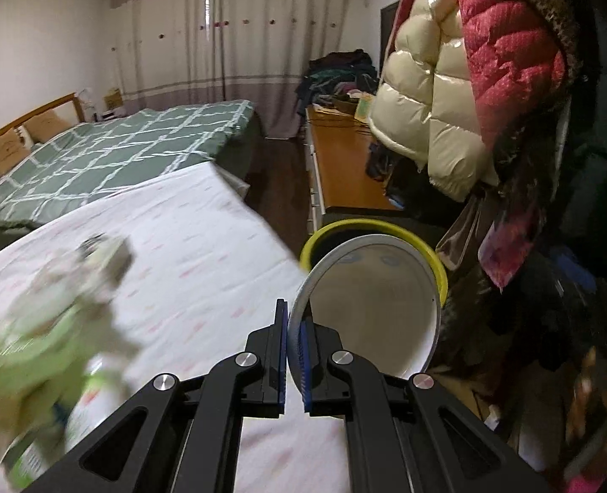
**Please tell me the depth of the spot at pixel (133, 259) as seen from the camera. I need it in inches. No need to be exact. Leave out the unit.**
12

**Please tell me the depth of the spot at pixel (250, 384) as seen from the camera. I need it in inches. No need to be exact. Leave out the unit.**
3

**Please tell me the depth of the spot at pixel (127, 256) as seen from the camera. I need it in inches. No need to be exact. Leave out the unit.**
11

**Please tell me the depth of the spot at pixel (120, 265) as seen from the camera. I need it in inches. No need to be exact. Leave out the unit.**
11

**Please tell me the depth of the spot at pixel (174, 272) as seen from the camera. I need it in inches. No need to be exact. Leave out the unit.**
11

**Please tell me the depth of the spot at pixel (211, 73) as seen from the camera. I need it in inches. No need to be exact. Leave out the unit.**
92

